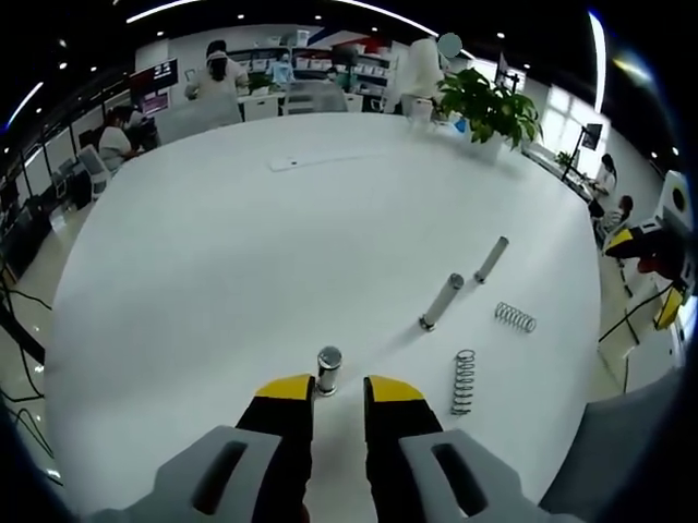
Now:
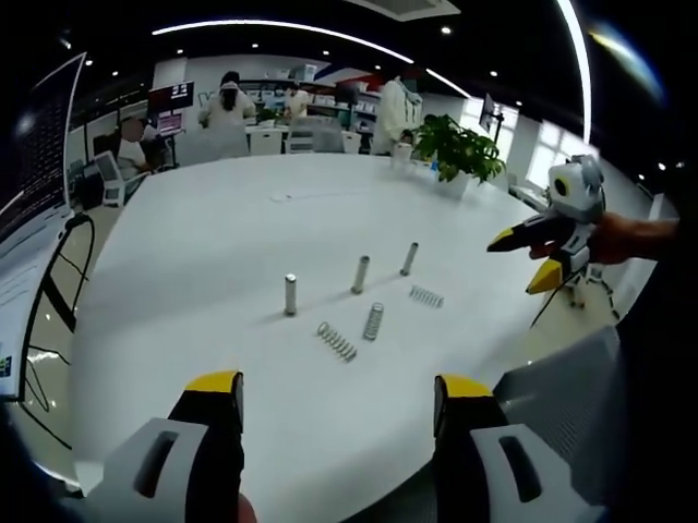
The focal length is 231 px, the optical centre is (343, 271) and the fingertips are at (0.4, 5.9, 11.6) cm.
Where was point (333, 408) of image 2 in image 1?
out of view
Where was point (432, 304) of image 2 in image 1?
[521, 328]
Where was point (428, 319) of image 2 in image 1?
[523, 357]
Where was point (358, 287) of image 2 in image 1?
[432, 319]
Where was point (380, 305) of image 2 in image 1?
[469, 352]
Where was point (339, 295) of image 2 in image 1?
[404, 336]
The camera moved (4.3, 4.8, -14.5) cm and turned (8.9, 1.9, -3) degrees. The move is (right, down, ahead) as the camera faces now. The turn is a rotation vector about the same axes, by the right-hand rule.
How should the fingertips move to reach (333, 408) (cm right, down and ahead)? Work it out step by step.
Same point in image 1: out of view, so can't triangulate
Estimated depth: about 19.2 cm
Right of the camera: about -0.9 cm
Down from the camera: about 12.9 cm
Offset = (right, down, depth) - fingertips = (-0.9, 12.9, 19.2) - (0.4, 5.9, 11.6) = (-1.3, 7.0, 7.6) cm
Between the fingers? no
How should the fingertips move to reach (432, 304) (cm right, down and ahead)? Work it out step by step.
Same point in image 1: (521, 328)
Lens distortion: too large to triangulate
Estimated depth: about 32.6 cm
Right of the camera: about 13.4 cm
Down from the camera: about 4.9 cm
Offset = (right, down, depth) - fingertips = (13.4, 4.9, 32.6) - (0.4, 5.9, 11.6) = (13.0, -1.0, 21.0) cm
Between the fingers? no
